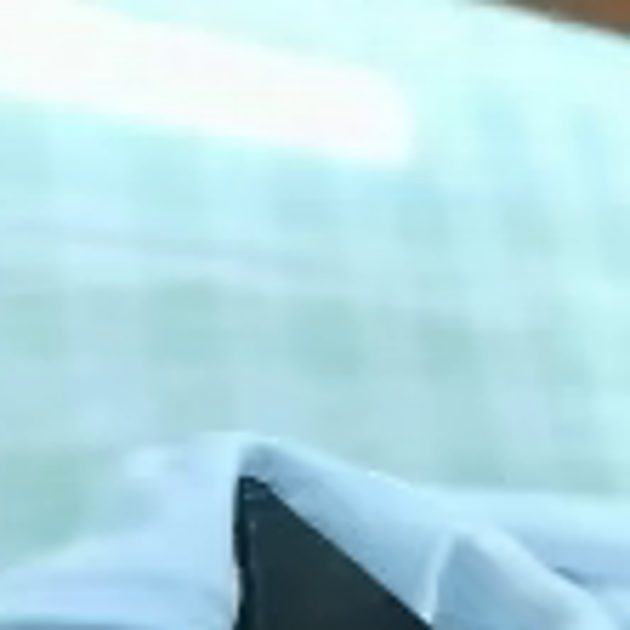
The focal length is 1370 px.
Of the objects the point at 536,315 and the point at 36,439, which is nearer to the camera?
the point at 36,439

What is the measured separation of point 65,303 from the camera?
1.782ft

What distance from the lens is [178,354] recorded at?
56.7 centimetres

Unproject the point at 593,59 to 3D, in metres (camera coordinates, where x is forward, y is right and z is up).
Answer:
(0.824, 0.165, 0.152)

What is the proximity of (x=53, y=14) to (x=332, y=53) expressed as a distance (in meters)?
0.157

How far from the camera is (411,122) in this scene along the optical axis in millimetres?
708

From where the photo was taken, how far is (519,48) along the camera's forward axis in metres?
0.786

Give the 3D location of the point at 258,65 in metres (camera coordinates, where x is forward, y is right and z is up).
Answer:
(0.658, -0.027, 0.121)

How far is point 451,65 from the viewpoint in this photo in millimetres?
745

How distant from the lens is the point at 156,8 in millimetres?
632

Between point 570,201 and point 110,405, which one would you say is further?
point 570,201

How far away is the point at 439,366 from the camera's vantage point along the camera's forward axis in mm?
654

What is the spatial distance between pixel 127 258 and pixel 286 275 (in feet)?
0.268

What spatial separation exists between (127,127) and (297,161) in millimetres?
91

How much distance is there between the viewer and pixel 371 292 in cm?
64.6

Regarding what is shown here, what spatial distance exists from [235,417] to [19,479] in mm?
106

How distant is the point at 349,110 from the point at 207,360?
0.174m

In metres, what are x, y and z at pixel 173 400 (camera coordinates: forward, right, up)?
(0.556, -0.058, -0.035)

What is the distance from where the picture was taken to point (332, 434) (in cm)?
59.9

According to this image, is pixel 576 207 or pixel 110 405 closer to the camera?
pixel 110 405

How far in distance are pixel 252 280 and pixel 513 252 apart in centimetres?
17.1
